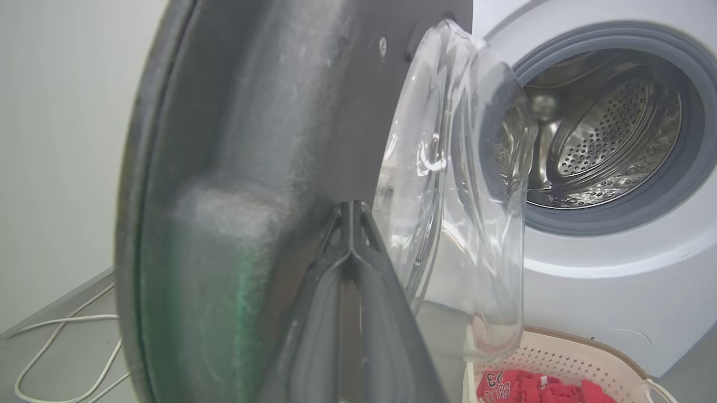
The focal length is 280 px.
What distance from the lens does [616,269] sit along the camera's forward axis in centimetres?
48.5

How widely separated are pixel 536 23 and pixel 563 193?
1.874 feet

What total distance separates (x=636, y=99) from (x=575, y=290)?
51.4 centimetres

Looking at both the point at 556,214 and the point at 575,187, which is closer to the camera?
the point at 556,214

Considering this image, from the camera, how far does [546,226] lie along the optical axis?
1.673 ft

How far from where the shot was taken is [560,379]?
52.6cm

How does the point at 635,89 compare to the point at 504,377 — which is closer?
the point at 504,377

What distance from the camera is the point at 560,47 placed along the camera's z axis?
39.4cm

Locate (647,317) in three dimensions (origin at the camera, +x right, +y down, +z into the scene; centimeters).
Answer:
(55.4, 23.4, 48.9)

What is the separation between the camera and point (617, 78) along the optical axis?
64.7 cm

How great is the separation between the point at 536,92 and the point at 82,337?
1.359 metres

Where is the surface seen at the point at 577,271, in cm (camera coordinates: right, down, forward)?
(42.2, 14.7, 51.3)

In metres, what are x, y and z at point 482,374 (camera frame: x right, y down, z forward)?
(0.262, 0.377, 0.563)

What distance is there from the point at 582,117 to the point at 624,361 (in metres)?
0.581

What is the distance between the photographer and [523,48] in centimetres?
41.3

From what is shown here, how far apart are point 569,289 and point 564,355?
0.414 feet

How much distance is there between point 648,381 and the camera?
413mm

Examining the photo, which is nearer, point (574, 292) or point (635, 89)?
point (574, 292)

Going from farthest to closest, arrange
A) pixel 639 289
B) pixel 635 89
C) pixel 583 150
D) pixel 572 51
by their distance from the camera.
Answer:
pixel 583 150 → pixel 635 89 → pixel 639 289 → pixel 572 51

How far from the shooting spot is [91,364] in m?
0.614

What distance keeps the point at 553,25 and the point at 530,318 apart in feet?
1.831

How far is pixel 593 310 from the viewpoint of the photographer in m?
0.525

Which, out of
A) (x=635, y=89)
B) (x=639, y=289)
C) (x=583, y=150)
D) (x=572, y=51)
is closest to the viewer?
(x=572, y=51)
